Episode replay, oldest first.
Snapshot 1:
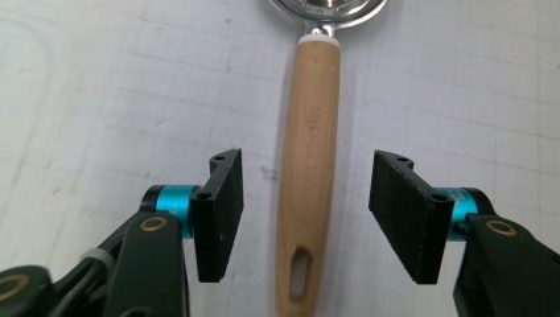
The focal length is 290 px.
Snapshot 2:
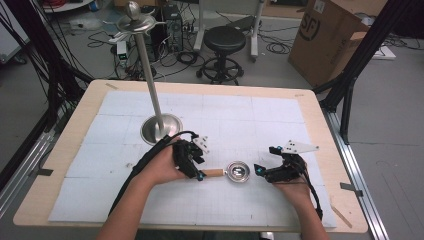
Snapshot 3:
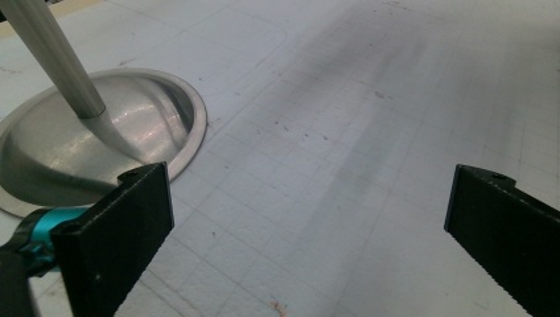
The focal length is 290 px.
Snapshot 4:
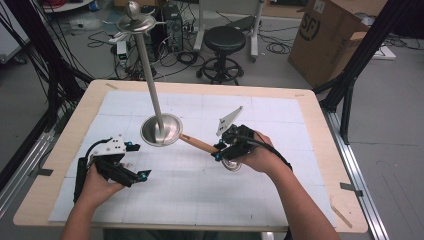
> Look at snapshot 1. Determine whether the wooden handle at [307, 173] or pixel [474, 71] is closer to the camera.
The wooden handle at [307, 173] is nearer the lens.
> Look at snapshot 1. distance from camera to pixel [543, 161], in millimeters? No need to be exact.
The depth is 148 mm.
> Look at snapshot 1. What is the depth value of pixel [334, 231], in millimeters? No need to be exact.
Its depth is about 133 mm.
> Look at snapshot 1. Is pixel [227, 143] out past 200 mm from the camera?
No.
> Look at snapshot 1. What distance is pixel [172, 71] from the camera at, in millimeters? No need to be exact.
Close to 143 mm.
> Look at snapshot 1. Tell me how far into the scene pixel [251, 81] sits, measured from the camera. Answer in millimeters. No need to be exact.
The camera is 145 mm from pixel [251, 81].
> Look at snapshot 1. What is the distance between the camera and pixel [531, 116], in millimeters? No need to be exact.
That's 153 mm.
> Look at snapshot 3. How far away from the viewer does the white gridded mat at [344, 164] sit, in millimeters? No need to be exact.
Maybe 202 mm.
